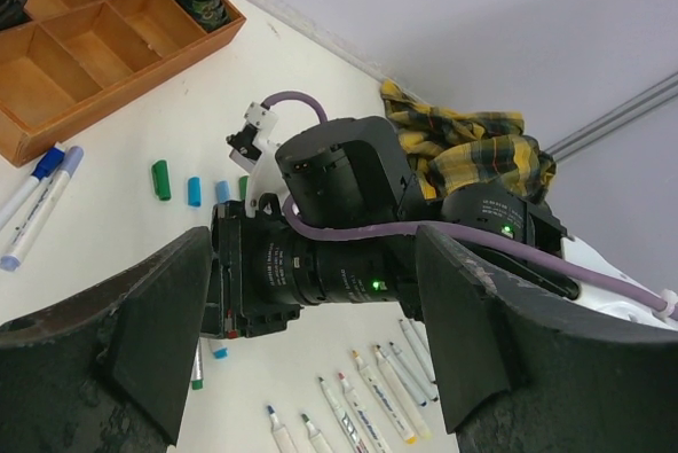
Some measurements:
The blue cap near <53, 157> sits 376 mm from the camera.
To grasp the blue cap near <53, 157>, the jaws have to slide left.
